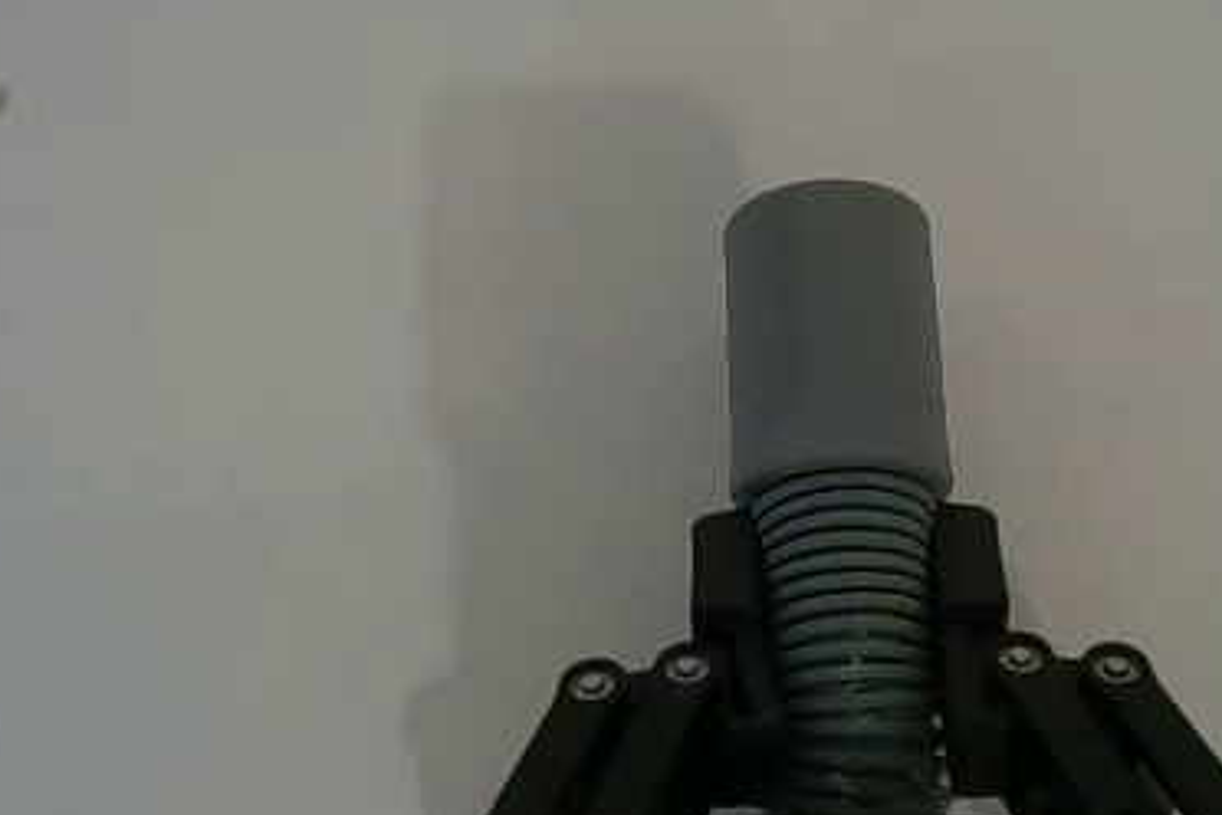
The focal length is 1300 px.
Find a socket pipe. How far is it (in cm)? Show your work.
Location: (839, 346)
Endpoints: (741, 504), (944, 494)
Size in the image = √((944 − 741)² + (504 − 494)²) = 203 px
True size ≈ 2.7 cm
Distance = focal length × true size ÷ size in the image = 1300 × 2.7 ÷ 203 = 17.3 cm
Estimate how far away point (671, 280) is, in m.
0.202
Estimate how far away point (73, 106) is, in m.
0.208
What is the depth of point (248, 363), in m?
0.197
